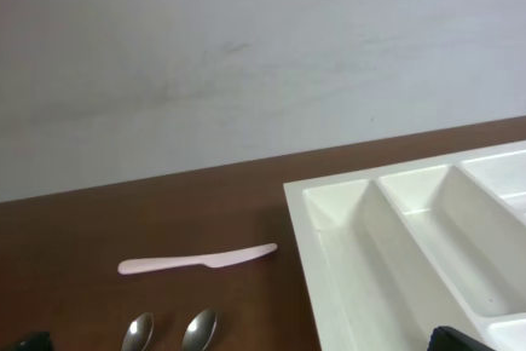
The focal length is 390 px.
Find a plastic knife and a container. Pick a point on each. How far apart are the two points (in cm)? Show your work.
Plastic knife: at (198, 259), depth ≈ 41.9 cm
Container: at (364, 294), depth ≈ 33.6 cm
Gap across the image ≈ 15.3 cm
Depth gap = 41.9 - 33.6 = 8.3 cm
Straight-line distance = √(gap across the image² + depth gap²) = √(15.3² + 8.3²) = 17.4 cm
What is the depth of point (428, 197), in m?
0.412
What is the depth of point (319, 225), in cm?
42.6
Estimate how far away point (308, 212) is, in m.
0.384
